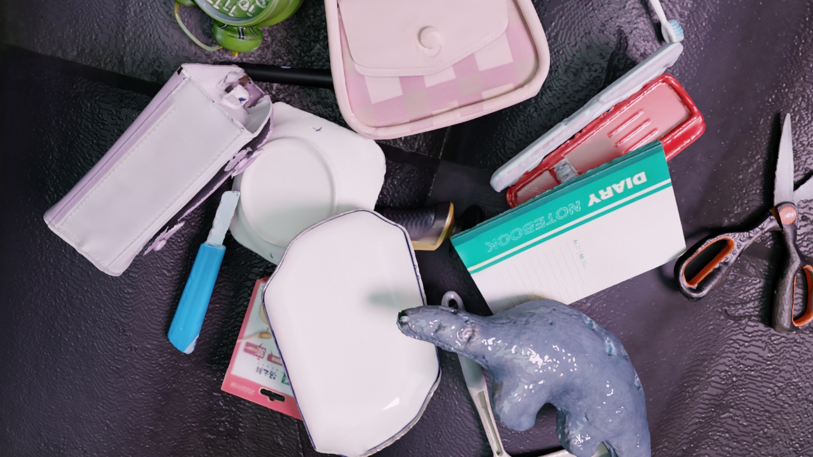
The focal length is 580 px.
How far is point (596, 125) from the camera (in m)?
0.503
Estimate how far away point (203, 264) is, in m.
0.623
